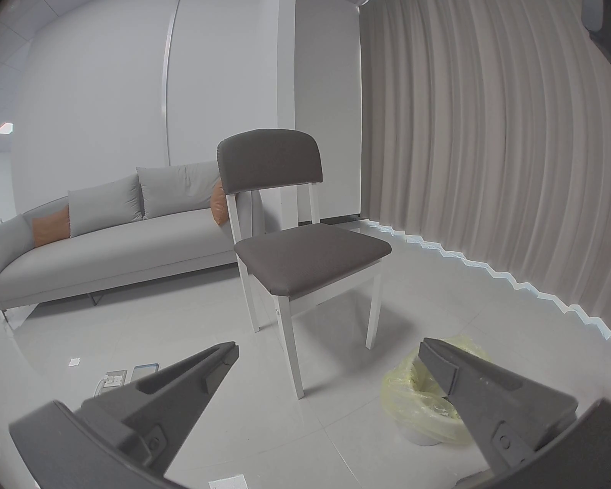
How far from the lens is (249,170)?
624mm

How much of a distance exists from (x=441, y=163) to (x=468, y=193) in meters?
0.338

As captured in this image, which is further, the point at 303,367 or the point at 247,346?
the point at 247,346

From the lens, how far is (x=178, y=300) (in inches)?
41.80

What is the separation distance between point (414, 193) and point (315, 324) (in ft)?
4.930

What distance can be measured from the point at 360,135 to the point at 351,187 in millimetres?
645

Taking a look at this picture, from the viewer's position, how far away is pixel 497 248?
1.048 metres

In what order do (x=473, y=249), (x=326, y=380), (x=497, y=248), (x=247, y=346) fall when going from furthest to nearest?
(x=473, y=249) → (x=497, y=248) → (x=247, y=346) → (x=326, y=380)

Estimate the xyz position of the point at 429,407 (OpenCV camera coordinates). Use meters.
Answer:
(0.237, 0.323, 0.275)

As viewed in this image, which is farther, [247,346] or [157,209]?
[157,209]

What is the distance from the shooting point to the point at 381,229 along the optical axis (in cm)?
213.1

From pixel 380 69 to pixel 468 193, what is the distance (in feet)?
5.284

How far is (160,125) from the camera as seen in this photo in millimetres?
1363

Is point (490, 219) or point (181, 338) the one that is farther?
point (490, 219)

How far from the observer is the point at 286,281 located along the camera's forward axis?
0.403 meters

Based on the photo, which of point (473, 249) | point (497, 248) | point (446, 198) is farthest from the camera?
point (446, 198)

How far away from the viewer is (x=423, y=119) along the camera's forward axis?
4.570 ft

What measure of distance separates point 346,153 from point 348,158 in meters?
0.066

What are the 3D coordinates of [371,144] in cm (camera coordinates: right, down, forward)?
(73.3, -114.0, 204.6)

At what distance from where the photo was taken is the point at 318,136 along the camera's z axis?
1.931m

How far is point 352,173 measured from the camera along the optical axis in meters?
2.242

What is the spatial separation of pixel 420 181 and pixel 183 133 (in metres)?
2.149

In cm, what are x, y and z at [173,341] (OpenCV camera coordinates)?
(-60.9, 43.5, 76.6)
